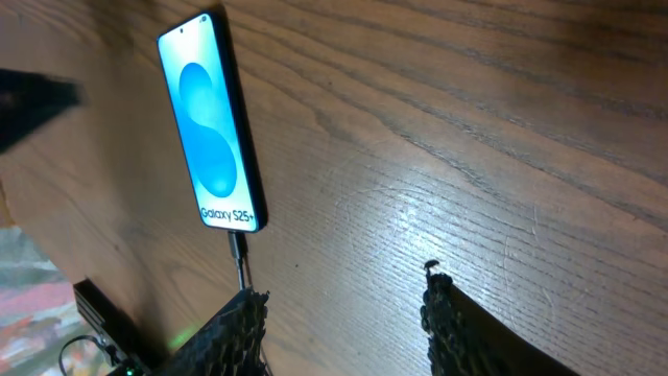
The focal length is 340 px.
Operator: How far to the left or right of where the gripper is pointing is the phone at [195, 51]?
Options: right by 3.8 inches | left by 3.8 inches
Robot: left by 3.8 inches
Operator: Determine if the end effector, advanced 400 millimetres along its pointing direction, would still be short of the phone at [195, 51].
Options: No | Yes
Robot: No
